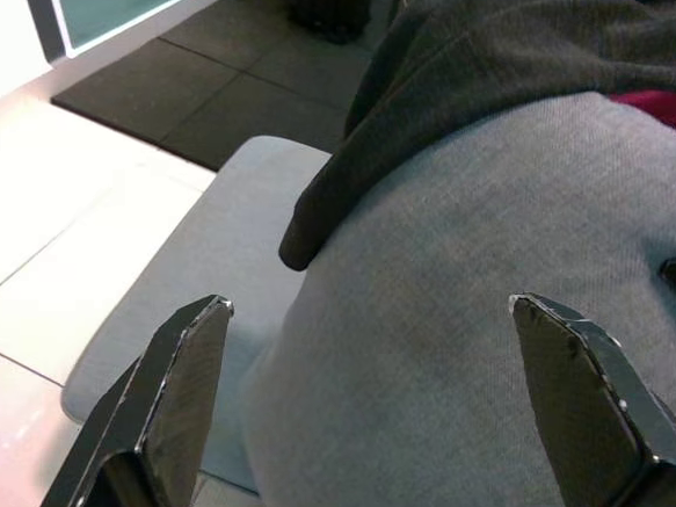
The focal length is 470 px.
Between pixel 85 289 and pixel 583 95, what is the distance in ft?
3.13

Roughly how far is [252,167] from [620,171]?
0.66 meters

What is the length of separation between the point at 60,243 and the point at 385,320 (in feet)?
3.18

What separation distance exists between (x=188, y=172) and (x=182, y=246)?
23.00 inches

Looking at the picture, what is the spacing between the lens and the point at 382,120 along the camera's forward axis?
0.22 meters

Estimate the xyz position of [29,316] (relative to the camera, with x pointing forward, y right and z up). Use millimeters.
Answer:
(871, -576, -117)

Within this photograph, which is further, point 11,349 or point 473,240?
point 11,349

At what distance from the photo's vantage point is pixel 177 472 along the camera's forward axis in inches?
3.02

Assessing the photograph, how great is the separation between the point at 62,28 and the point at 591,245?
1408 mm

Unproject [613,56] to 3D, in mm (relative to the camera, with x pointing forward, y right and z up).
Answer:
(200, 119, 85)

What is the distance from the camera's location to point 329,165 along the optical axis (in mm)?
241

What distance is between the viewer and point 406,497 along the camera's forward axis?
0.594ft

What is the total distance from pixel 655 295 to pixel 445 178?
0.09 m

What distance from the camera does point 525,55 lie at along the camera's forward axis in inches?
7.45

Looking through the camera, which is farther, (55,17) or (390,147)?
(55,17)

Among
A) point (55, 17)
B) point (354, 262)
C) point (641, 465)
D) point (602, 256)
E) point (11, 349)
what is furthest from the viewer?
point (55, 17)

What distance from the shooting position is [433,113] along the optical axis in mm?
202

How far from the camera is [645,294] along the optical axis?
0.15m

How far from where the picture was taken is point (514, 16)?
19.6 centimetres

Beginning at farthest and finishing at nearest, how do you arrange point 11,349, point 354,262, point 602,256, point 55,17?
point 55,17 > point 11,349 > point 354,262 > point 602,256

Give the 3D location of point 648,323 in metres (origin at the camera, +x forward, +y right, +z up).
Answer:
(0.152, 0.103, -0.023)

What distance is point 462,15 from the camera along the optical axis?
0.677 ft

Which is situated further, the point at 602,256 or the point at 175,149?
the point at 175,149
